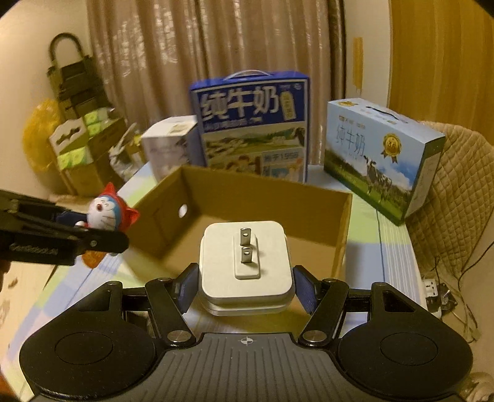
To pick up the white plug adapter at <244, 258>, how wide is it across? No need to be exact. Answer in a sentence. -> The width of the white plug adapter at <244, 258> is 5 centimeters.
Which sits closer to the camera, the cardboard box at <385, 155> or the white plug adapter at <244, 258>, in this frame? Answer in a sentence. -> For the cardboard box at <385, 155> versus the white plug adapter at <244, 258>, closer to the camera is the white plug adapter.
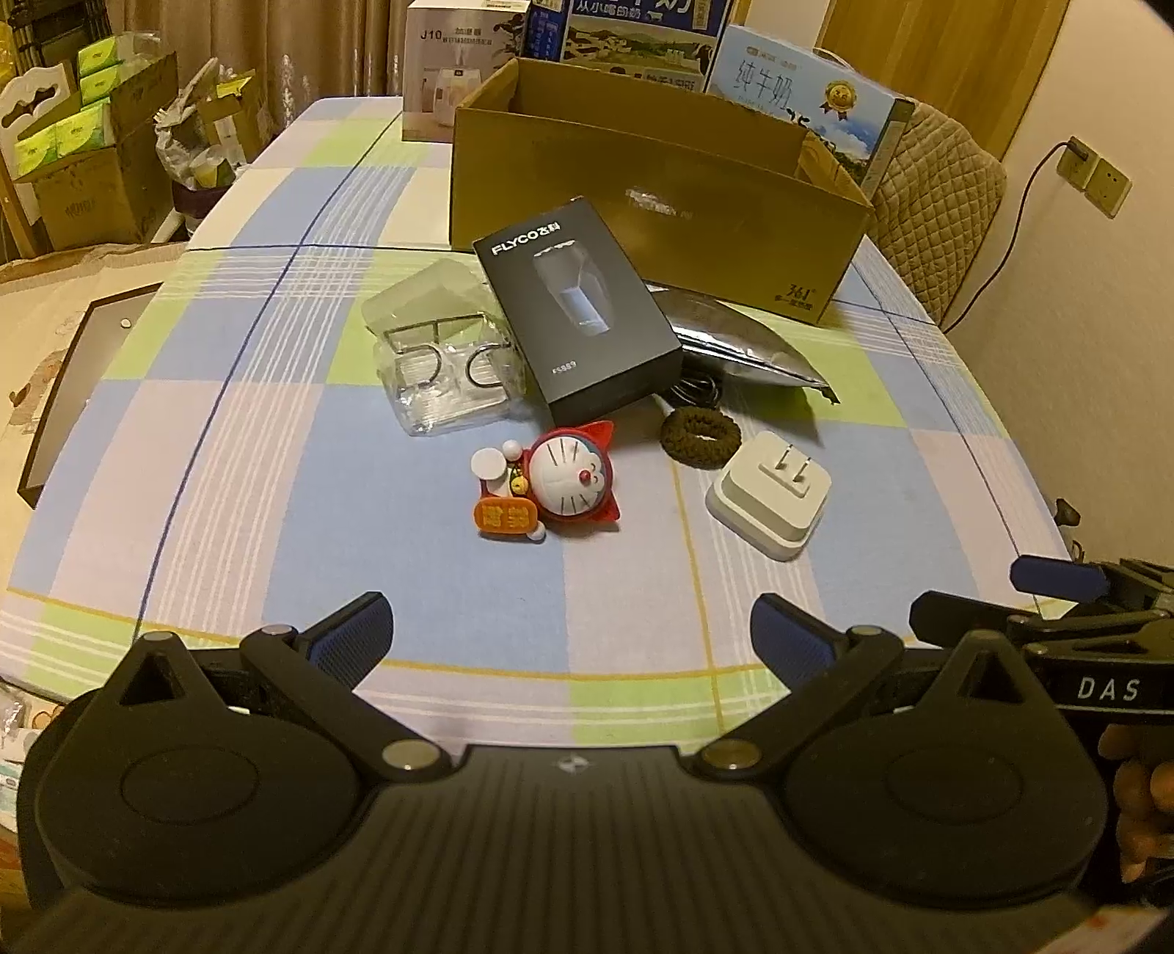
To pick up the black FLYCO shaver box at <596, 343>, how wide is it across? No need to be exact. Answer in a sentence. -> The width of the black FLYCO shaver box at <596, 343> is 8 centimeters.
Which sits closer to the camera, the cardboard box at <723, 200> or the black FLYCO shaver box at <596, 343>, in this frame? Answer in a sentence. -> For the cardboard box at <723, 200> versus the black FLYCO shaver box at <596, 343>, closer to the camera is the black FLYCO shaver box.
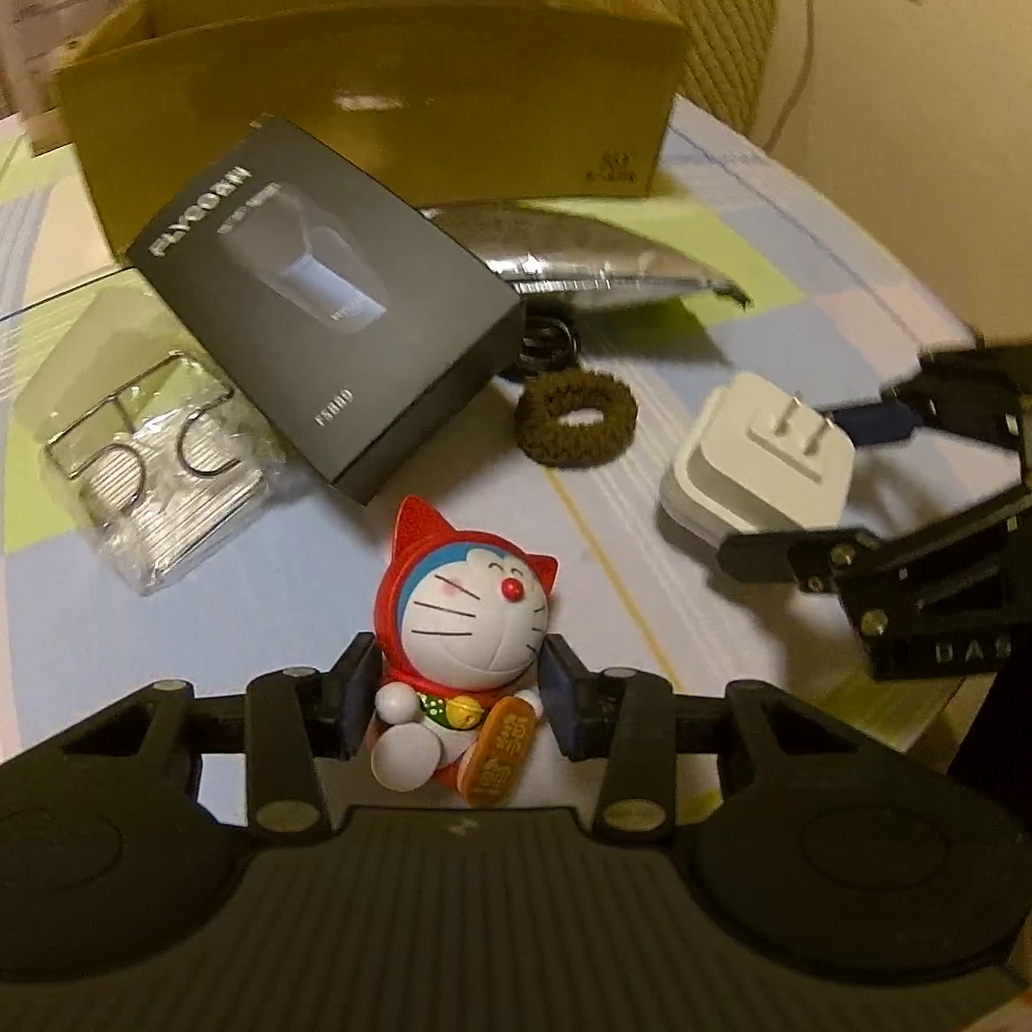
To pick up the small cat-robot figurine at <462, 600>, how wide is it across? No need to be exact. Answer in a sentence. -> The width of the small cat-robot figurine at <462, 600> is 4 centimeters.
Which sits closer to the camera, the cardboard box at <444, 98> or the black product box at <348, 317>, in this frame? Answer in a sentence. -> For the cardboard box at <444, 98> versus the black product box at <348, 317>, closer to the camera is the black product box.
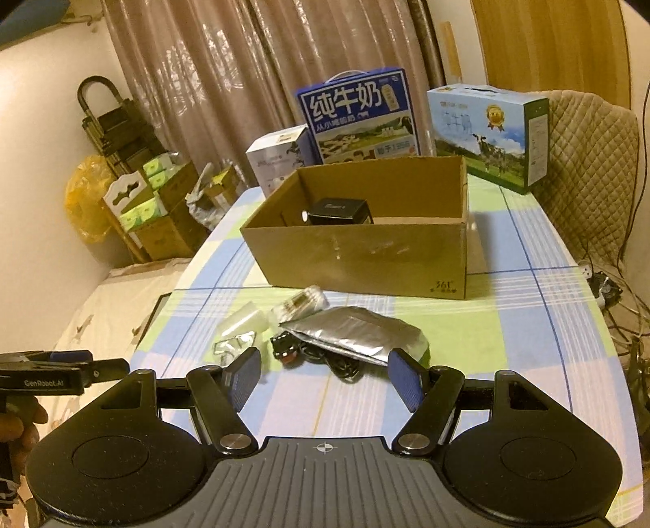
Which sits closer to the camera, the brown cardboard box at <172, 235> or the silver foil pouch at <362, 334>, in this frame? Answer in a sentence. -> For the brown cardboard box at <172, 235> versus the silver foil pouch at <362, 334>, closer to the camera is the silver foil pouch.
